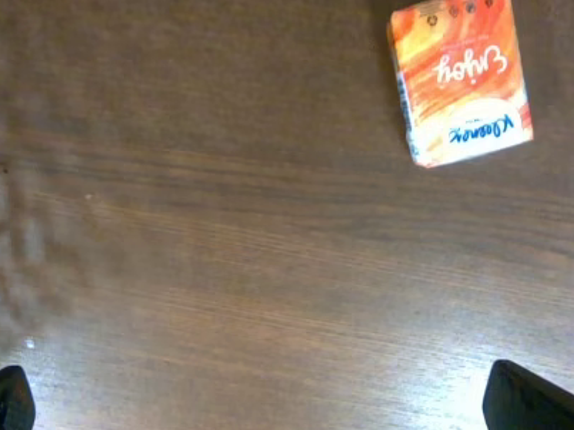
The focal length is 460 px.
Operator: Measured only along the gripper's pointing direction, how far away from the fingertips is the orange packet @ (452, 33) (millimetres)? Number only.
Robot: 158
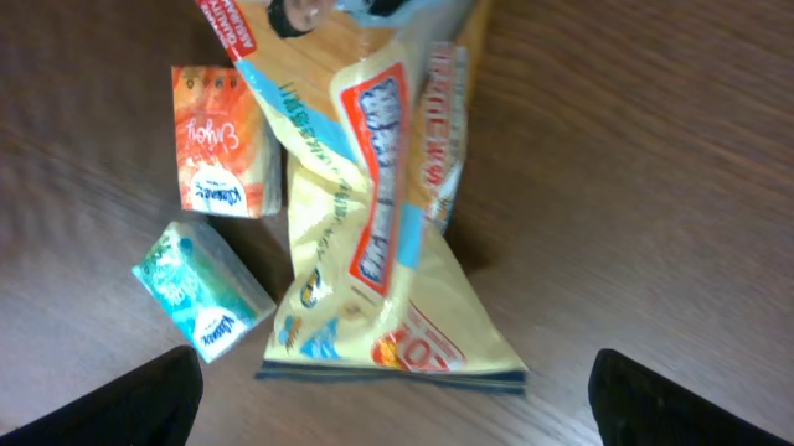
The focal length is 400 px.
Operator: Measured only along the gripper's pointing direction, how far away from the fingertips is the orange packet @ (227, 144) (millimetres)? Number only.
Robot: 125
